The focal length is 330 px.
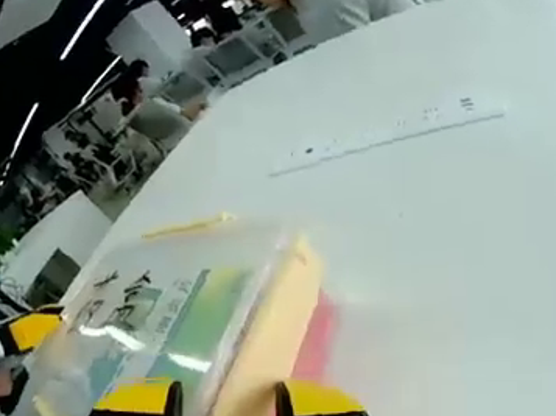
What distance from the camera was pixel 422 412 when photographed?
14.0 cm

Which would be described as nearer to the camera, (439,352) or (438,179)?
(439,352)

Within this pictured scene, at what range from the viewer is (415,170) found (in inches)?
11.19

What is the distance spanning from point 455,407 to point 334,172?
0.875 feet

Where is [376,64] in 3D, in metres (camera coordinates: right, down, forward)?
(0.178, -0.249, 0.520)

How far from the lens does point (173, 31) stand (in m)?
4.44

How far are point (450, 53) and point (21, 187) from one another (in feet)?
18.71

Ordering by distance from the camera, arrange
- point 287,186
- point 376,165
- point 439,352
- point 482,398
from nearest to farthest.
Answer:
point 482,398 → point 439,352 → point 376,165 → point 287,186

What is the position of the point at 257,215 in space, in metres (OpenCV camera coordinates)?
(-0.023, 0.009, 0.378)

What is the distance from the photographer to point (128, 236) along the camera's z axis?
582 mm

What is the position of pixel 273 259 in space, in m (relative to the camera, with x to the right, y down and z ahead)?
(-0.002, 0.025, 0.158)

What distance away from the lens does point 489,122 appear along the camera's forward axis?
0.27 metres

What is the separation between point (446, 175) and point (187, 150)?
652 millimetres

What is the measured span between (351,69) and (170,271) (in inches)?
20.38

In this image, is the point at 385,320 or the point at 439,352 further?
the point at 385,320

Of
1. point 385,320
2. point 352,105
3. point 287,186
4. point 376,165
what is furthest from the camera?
point 352,105

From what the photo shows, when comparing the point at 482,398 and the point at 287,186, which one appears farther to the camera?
the point at 287,186

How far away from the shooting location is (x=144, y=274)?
0.22 metres

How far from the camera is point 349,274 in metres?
0.24

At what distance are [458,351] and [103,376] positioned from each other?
210 millimetres

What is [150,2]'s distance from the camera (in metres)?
4.13

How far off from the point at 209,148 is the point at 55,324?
50.5cm

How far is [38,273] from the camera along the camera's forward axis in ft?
5.06
